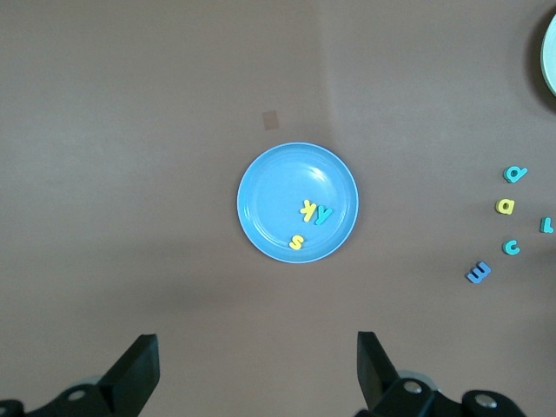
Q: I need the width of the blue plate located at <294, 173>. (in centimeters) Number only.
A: 20
